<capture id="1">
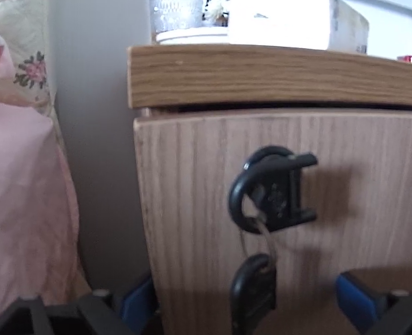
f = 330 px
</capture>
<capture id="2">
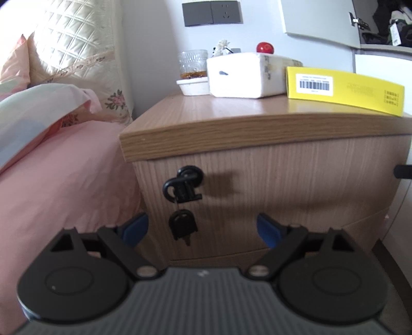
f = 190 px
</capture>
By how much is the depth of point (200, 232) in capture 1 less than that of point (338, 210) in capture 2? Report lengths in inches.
3.7 inches
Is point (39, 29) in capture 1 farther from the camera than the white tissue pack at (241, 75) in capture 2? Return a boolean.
True
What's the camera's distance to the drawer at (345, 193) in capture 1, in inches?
5.0 inches
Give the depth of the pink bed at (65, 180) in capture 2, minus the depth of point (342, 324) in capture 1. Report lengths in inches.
1.9 inches
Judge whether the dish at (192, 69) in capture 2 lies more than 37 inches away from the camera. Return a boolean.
False
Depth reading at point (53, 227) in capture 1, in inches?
11.1 inches
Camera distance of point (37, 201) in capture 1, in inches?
10.3 inches
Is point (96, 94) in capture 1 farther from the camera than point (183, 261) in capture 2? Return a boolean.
True
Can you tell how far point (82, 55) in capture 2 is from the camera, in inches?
13.5 inches
